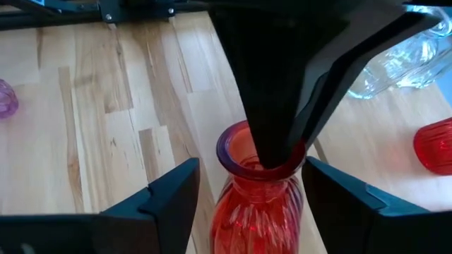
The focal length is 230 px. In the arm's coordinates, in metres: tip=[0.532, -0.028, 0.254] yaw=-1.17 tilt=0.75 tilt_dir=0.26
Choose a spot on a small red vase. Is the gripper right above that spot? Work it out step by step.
Small red vase: pixel (255, 228)
Spot straight below the gripper: (252, 165)
Error right in the image: about 0.002 m
Error up in the image: about -0.028 m
Image right, in the arm's axes = (cos(yaw), sin(yaw)) = (cos(-1.17), sin(-1.17)) = (0.390, -0.921)
Image up, in the arm's axes = (-sin(yaw), cos(yaw)) = (0.921, 0.390)
Move = error right * image right + error up * image up = 0.002 * (0.390, -0.921) + (-0.028) * (0.921, 0.390) = (-0.025, -0.013) m
New position = tip + move = (0.532, -0.028) + (-0.025, -0.013) = (0.507, -0.041) m
Distance to move = sqrt((-0.025)^2 + (-0.013)^2) = 0.028 m
Lined up (within 0.02 m)? 0.028 >= 0.02, so no
